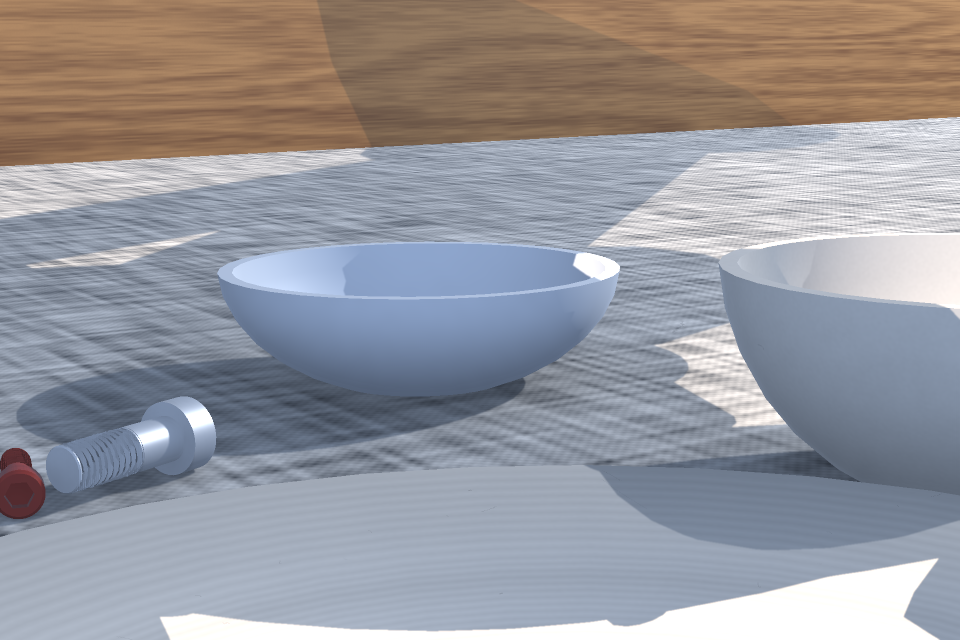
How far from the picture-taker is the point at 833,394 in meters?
0.242

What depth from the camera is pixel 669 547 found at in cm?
20.3

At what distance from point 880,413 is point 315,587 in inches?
3.54

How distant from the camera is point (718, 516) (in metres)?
0.210

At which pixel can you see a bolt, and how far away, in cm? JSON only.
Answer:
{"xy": [19, 485], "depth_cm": 25.4}

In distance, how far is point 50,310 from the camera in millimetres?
442

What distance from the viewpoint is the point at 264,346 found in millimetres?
334

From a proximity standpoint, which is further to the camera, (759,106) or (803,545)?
(759,106)

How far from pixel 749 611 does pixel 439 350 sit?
132 millimetres

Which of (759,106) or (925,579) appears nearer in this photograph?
(925,579)

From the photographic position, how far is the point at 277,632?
18.6 centimetres

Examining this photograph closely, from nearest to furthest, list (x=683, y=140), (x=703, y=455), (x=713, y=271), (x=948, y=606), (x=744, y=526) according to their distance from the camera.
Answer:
(x=948, y=606)
(x=744, y=526)
(x=703, y=455)
(x=713, y=271)
(x=683, y=140)

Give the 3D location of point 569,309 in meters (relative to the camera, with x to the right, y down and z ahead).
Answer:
(0.017, -0.002, 0.323)

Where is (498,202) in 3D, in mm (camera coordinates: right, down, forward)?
(8, -50, 705)

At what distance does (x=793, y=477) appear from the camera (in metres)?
0.219

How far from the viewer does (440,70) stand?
3.450ft

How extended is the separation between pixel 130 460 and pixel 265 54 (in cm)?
74.4

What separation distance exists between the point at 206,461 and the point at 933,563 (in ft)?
0.428
